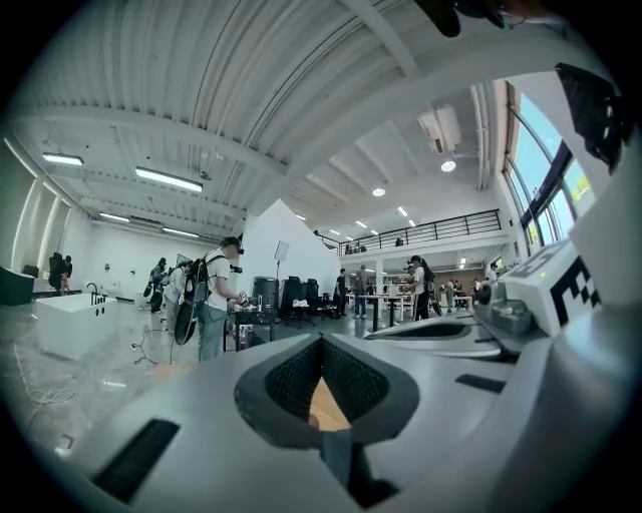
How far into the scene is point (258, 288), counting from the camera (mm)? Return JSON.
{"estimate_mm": 3269}
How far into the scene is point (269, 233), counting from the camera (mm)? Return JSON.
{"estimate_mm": 3832}
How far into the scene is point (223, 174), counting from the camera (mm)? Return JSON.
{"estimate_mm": 2172}
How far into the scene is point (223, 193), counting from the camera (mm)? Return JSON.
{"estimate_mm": 2716}
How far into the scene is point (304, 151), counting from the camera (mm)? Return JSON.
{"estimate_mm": 1713}
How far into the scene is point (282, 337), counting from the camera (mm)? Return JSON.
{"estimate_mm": 2555}
